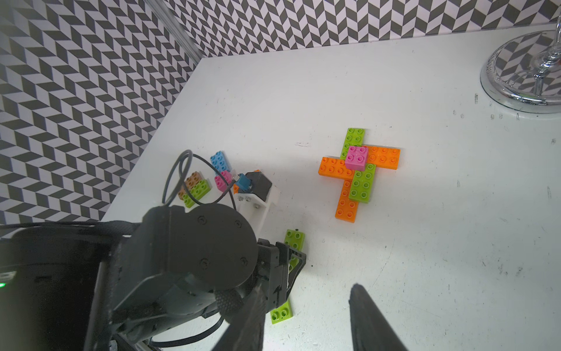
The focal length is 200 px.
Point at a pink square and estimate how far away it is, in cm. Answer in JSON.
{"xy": [357, 157], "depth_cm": 31.9}
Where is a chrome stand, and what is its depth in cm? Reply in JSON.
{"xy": [516, 91], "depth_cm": 27.7}
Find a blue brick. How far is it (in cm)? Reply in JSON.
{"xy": [219, 161], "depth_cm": 43.8}
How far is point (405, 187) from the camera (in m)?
0.30
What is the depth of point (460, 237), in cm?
25.2
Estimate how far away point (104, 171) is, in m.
0.58
